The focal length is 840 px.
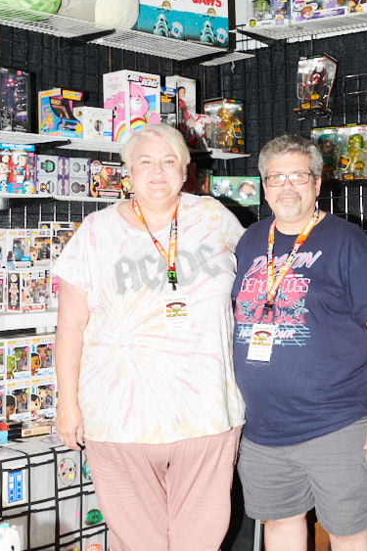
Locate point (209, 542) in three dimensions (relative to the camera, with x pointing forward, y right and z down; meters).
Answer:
(2.56, 0.08, 0.82)

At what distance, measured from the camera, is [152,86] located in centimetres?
379

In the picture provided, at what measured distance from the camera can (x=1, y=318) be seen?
318cm

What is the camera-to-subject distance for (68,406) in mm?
2545

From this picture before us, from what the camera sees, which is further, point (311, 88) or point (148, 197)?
point (311, 88)

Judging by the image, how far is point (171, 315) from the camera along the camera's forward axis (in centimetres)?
247

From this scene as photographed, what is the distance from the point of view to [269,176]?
2.58 meters

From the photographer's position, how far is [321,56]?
370cm

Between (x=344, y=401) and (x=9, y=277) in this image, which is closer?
(x=344, y=401)

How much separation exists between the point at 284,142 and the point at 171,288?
57 cm

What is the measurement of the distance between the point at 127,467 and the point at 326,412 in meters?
0.62

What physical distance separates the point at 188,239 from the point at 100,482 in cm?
79

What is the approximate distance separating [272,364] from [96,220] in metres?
0.69

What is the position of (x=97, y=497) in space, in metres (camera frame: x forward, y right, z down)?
(2.62, -0.27, 0.69)

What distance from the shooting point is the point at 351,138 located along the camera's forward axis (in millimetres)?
3521

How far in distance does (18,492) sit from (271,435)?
2.75 ft

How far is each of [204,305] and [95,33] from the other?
1.71m

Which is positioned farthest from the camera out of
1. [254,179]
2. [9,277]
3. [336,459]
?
[254,179]

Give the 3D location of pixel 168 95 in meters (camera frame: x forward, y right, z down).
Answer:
(3.92, -0.07, -0.84)

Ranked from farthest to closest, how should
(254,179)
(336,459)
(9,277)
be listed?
(254,179), (9,277), (336,459)

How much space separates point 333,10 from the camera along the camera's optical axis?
11.4 ft

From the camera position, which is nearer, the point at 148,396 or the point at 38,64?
the point at 148,396

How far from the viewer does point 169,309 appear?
2471 mm
